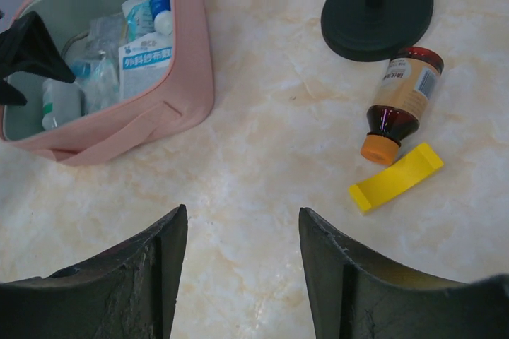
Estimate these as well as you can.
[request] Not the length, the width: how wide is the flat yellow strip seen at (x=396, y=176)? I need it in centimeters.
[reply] approximately 2.5 centimeters
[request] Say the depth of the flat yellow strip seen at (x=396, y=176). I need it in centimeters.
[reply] approximately 26.6 centimeters
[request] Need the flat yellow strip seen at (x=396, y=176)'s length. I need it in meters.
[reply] approximately 0.077 meters
